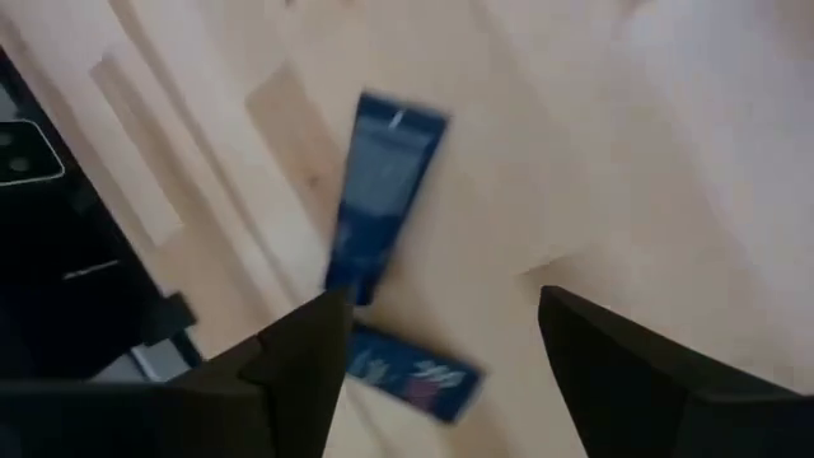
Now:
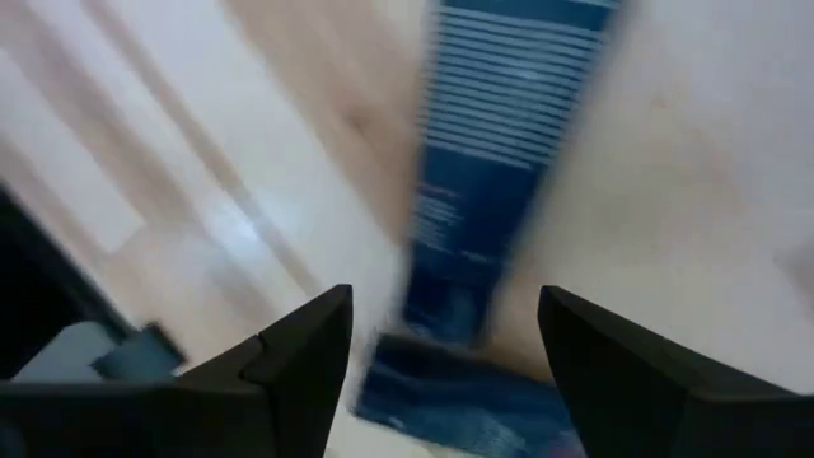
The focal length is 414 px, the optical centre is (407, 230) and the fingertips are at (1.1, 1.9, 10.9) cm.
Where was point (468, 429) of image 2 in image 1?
[358, 362]
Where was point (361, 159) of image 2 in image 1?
[313, 202]
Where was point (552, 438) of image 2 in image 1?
[410, 371]
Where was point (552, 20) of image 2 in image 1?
[402, 149]
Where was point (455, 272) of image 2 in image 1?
[355, 268]
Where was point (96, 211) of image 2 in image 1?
[155, 219]
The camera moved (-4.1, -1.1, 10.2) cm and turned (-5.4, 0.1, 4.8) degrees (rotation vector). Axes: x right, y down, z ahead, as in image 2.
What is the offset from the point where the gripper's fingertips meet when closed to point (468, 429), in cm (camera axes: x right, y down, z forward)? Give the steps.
Match in image 1: (358, 362)
Lens distortion: small
With the camera's turn undone = (358, 362) rotated by (5.4, -0.1, -4.8) degrees = (368, 324)
Disparity in y = 324 - 429 = -105 px
Pixels from centre = 324 - 230 = 94 px
Depth = (focal length * move down - pixels from centre * move ahead) / disparity = (414 * (-1.1) - 94 * 10.2) / (-105) = (-455.4 - 958.8) / (-105) = -1414.2 / (-105) = 13.5 cm
Right of the camera = (x - centre x) * depth / focal length = (468 - 407) * 13.5 / 414 = 2.0 cm
Down from the camera = (y - centre y) * depth / focal length = (429 - 230) * 13.5 / 414 = 6.5 cm
Offset = (right, down, depth) - fingertips = (2.0, 6.5, 13.5) - (1.1, 1.9, 10.9) = (0.9, 4.6, 2.6) cm
If I closed now, would that point be between the fingertips? no
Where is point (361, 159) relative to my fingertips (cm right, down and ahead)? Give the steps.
Match in image 1: (313, 202)
Lens distortion: small
With the camera's turn undone = (313, 202) rotated by (5.4, -0.1, -4.8) degrees = (308, 171)
Disparity in x = 308 - 361 = -53 px
Pixels from centre = 308 - 407 = -99 px
Depth = (focal length * move right - pixels from centre * move ahead) / disparity = (414 * (-4.1) - (-99) * 10.2) / (-53) = (-1697.4 - (-1009.8)) / (-53) = -687.6 / (-53) = 13.0 cm
Right of the camera = (x - centre x) * depth / focal length = (361 - 407) * 13.0 / 414 = -1.4 cm
Down from the camera = (y - centre y) * depth / focal length = (159 - 230) * 13.0 / 414 = -2.2 cm
Offset = (right, down, depth) - fingertips = (-1.4, -2.2, 13.0) - (1.1, 1.9, 10.9) = (-2.5, -4.1, 2.1) cm
If I closed now, would that point be between the fingertips? no
